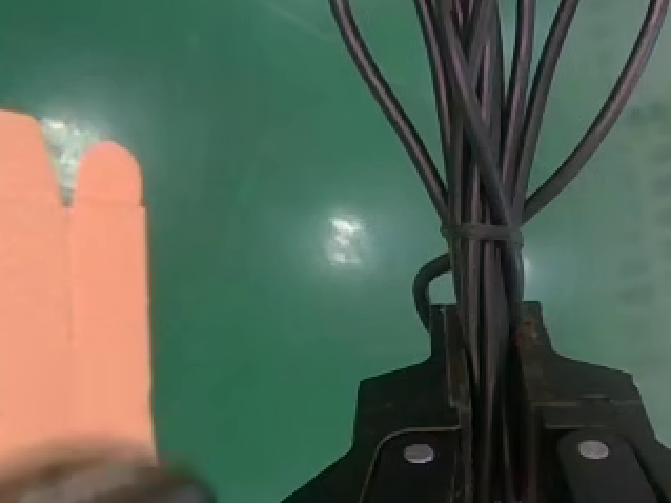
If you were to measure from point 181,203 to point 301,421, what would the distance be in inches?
7.28

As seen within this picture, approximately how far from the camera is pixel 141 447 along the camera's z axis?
0.567m

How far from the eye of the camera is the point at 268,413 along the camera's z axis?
0.662m

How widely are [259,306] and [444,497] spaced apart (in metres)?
0.580

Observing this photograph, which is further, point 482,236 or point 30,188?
point 30,188

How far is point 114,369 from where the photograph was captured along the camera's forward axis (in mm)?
560

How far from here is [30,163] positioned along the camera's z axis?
545 millimetres

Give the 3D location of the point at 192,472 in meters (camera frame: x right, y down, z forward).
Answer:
(-0.091, 0.144, 0.598)

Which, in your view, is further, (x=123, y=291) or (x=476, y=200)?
(x=123, y=291)

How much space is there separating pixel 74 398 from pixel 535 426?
454mm

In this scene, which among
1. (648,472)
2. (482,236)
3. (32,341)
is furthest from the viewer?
(32,341)

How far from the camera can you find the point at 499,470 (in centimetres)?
13.7

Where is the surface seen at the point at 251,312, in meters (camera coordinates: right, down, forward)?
(-0.059, 0.045, 0.671)

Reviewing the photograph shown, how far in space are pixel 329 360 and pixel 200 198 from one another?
167 mm

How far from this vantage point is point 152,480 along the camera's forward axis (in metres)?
0.569

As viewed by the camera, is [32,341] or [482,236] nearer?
[482,236]

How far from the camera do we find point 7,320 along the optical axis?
0.512 m

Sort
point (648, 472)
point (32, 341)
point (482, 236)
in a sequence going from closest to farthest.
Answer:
point (648, 472)
point (482, 236)
point (32, 341)

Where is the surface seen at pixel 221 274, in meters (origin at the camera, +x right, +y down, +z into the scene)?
(-0.078, 0.017, 0.656)

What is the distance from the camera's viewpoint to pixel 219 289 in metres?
0.650

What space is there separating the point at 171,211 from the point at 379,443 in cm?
53.0

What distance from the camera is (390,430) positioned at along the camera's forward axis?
0.396 feet
